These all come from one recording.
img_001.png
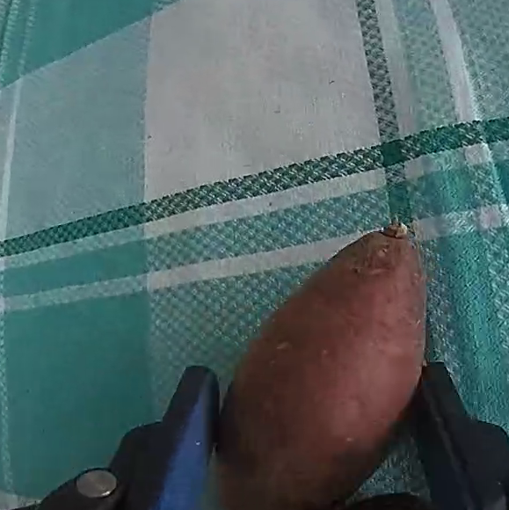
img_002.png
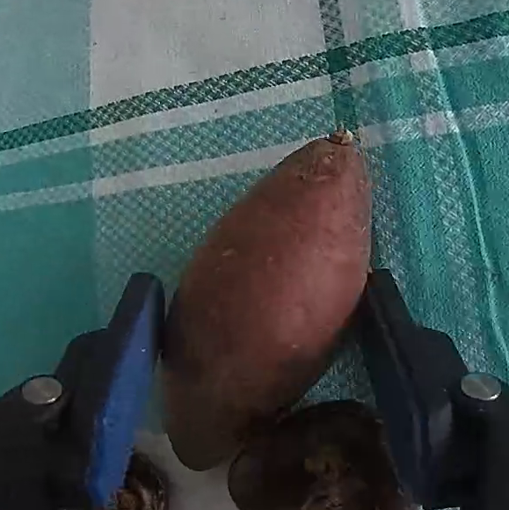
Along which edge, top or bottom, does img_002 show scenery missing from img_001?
Bottom.

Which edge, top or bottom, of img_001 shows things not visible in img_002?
Top.

